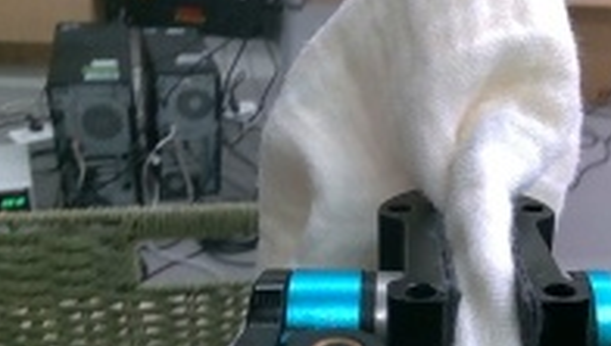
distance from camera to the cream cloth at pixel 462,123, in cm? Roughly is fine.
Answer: 12 centimetres
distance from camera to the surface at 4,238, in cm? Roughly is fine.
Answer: 34 centimetres
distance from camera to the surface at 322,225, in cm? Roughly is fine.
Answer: 14 centimetres
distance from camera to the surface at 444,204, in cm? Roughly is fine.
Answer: 11 centimetres
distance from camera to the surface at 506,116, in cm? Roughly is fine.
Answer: 12 centimetres
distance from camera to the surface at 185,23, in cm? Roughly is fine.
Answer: 280 centimetres
